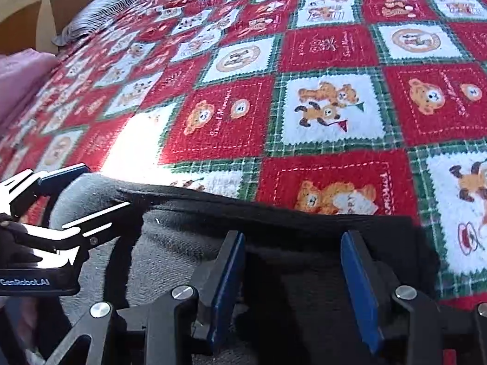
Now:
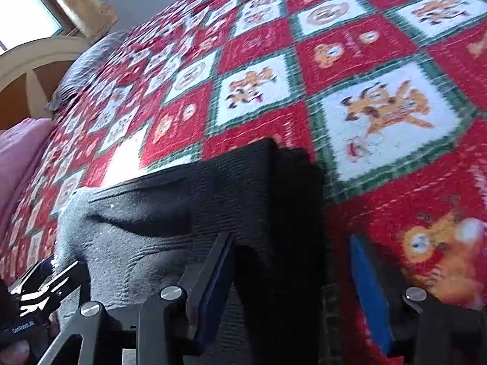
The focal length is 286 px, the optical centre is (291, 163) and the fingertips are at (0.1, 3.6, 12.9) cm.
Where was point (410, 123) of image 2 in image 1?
out of view
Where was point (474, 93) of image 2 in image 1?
out of view
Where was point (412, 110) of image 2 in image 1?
out of view
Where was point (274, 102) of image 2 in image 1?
[363, 139]
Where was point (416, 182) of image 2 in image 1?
out of view
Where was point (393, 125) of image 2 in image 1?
out of view
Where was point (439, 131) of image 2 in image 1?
out of view
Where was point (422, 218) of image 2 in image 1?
out of view
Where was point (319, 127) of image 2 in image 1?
[426, 195]
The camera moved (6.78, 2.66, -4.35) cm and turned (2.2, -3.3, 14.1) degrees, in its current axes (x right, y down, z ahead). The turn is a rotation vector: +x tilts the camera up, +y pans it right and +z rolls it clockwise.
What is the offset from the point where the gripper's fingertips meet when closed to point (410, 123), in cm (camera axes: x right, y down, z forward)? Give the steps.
Same point in image 1: out of view, so can't triangulate
Depth ≈ 14.5 cm
Right of the camera ≈ 6.5 cm
Down from the camera ≈ -2.2 cm
From the fingertips = (right, down, depth) − fingertips = (6.5, -2.2, 14.5) − (0.1, 3.6, 12.9) = (6.4, -5.8, 1.6) cm
Between the fingers? no
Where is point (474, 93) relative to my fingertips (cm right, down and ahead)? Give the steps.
Same point in image 1: out of view, so can't triangulate
Depth ≈ 12.6 cm
Right of the camera ≈ 9.8 cm
Down from the camera ≈ -3.7 cm
From the fingertips = (right, down, depth) − fingertips = (9.8, -3.7, 12.6) − (0.1, 3.6, 12.9) = (9.7, -7.3, -0.3) cm
Between the fingers? no
